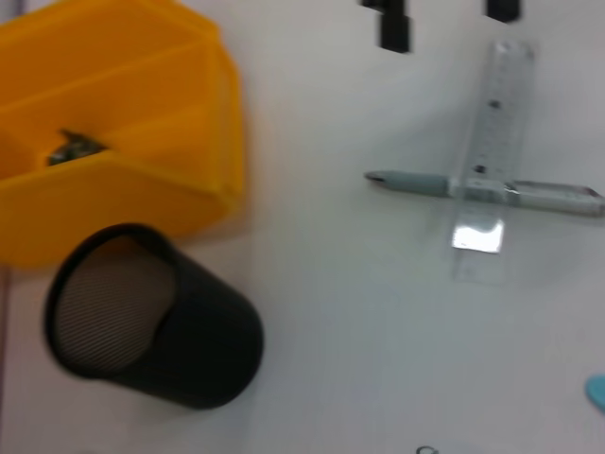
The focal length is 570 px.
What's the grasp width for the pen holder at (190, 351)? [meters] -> approx. 0.074 meters
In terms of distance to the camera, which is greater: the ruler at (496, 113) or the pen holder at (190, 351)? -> the ruler
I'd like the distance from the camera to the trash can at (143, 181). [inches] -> approx. 13.2 inches
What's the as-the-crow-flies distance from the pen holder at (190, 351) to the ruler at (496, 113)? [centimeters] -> approx. 23.4 centimeters
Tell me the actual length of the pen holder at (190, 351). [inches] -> approx. 5.0 inches
